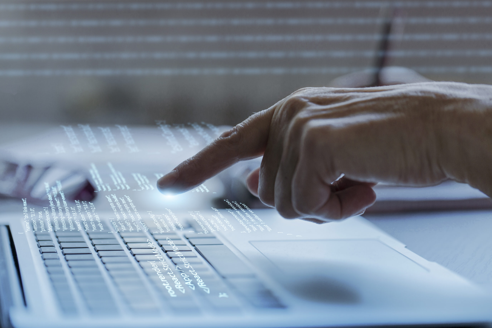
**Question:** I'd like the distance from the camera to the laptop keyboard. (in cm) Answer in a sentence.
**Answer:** It's about 32.2 cm away.

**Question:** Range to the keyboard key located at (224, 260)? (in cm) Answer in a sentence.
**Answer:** That's 35.1 cm.

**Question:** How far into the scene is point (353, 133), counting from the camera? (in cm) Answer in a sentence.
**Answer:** I'd estimate 33.2 cm.

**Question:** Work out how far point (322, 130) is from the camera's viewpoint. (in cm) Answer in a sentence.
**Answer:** Its depth is about 33.3 cm.

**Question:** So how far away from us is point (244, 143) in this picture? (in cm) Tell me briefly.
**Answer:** Maybe 37.5 cm.

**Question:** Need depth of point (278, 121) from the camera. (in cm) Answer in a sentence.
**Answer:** The camera is 36.5 cm from point (278, 121).

